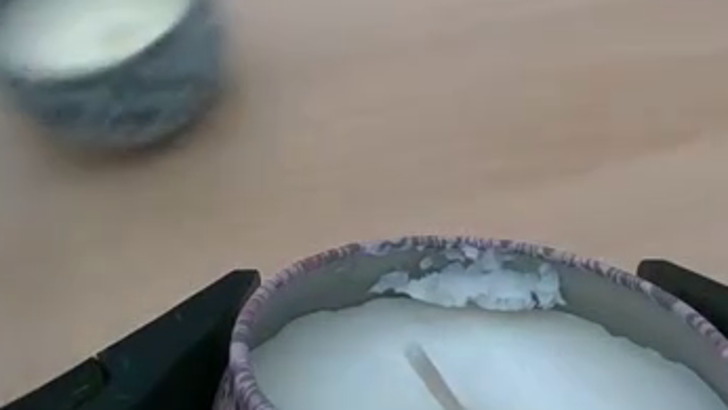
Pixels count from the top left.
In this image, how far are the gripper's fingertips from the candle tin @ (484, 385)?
~2.7 cm
